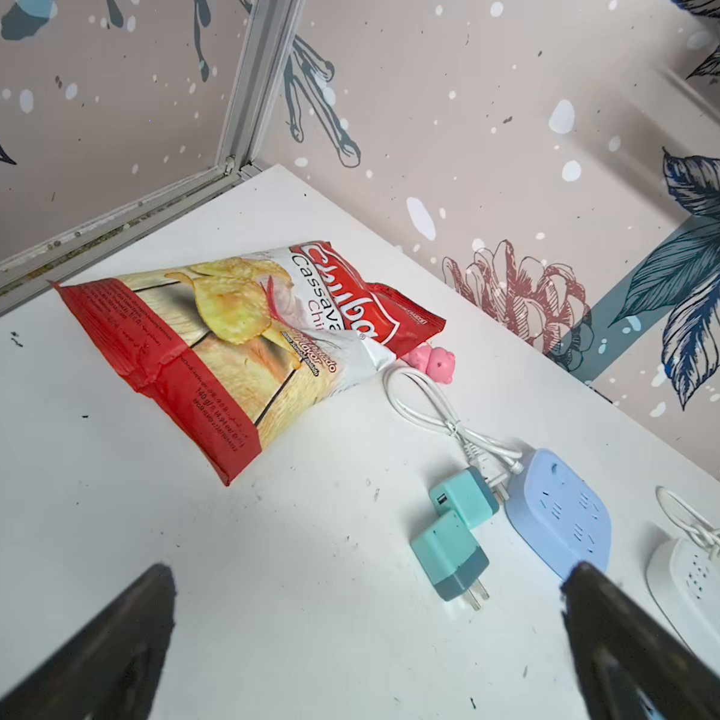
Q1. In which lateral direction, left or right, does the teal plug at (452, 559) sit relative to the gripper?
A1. right

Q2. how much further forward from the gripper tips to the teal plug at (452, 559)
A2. 0.136 m

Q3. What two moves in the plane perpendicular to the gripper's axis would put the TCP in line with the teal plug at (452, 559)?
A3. right: 0.064 m, then down: 0.169 m

